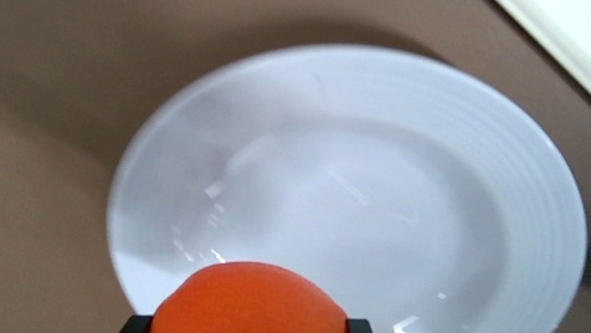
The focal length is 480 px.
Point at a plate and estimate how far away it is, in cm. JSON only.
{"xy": [368, 169], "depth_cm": 22.5}
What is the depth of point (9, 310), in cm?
31.6
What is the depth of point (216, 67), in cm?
21.8
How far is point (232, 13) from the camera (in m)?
0.204
